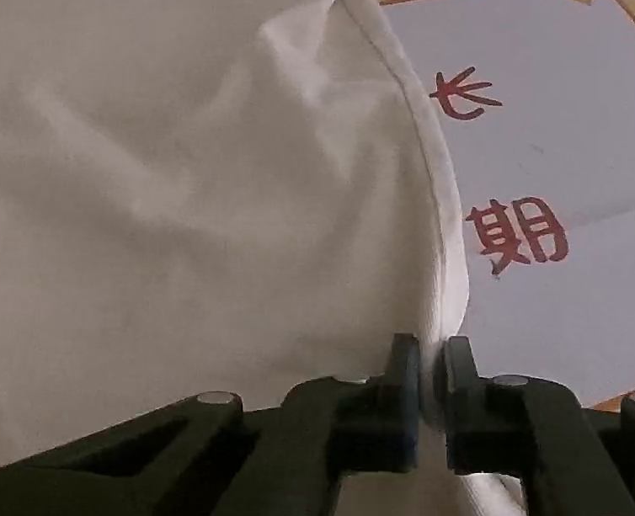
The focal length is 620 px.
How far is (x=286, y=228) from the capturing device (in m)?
0.190

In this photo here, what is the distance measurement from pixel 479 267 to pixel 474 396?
0.091 metres

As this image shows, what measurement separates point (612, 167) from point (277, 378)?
13.2cm

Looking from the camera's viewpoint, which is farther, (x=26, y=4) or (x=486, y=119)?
(x=26, y=4)

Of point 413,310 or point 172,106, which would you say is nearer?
point 413,310

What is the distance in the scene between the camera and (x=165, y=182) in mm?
206

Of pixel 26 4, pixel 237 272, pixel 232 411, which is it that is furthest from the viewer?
pixel 26 4

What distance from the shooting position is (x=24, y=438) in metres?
0.166

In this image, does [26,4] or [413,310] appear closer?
[413,310]

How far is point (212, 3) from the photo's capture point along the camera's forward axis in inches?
10.16

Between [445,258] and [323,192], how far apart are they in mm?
47

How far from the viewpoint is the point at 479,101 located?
0.218 metres

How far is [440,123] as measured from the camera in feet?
0.705

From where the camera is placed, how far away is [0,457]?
0.164 meters

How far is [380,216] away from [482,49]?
96 mm

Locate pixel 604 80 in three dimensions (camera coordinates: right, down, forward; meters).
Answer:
(0.109, -0.068, 0.218)

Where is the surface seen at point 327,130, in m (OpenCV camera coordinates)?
(0.003, -0.042, 0.203)

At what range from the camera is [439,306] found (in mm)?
154

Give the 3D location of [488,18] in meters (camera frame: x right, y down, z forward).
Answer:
(0.069, -0.100, 0.243)

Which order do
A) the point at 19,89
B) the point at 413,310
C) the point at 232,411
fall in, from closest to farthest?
the point at 232,411, the point at 413,310, the point at 19,89

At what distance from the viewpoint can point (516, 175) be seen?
0.652 feet

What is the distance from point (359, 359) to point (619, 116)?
0.137m
